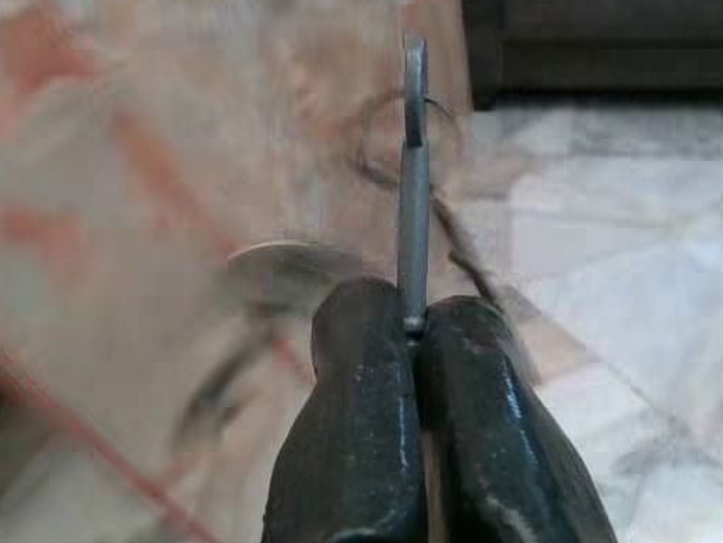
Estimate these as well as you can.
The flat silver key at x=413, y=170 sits 4.1 in from the camera.
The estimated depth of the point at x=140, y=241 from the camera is 11.5 in.
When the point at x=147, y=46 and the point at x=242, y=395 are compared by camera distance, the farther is the point at x=242, y=395.
